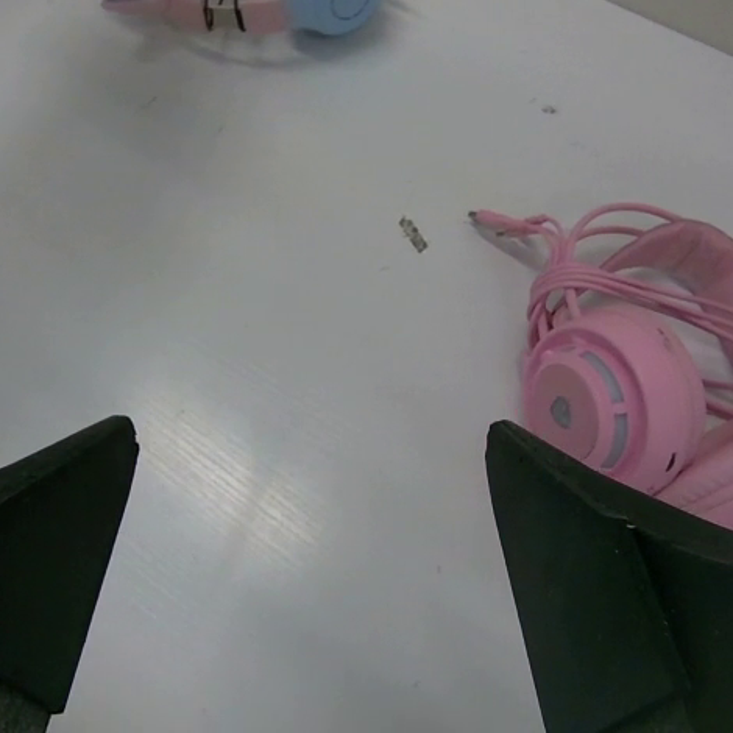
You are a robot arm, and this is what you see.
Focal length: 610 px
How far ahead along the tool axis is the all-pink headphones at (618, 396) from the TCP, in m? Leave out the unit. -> 0.095
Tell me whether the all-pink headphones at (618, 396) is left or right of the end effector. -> right
